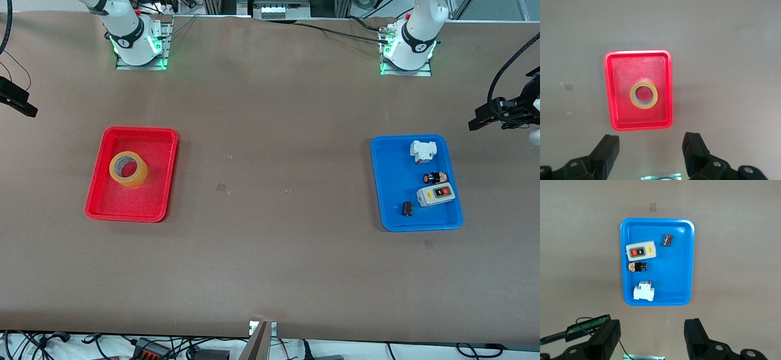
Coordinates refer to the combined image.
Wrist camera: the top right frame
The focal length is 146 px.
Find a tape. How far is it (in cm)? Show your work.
Pixel: (643, 106)
Endpoints: (629, 95), (657, 95)
Size in the image = 657 - 629 = 28 px
Real size ~ 11.1 cm
Distance from the camera = focal length * real size / size in the image = 146 * 11.1 / 28 = 57.9 cm
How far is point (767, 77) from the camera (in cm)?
63.6
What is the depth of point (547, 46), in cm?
56.5
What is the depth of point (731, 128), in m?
0.677
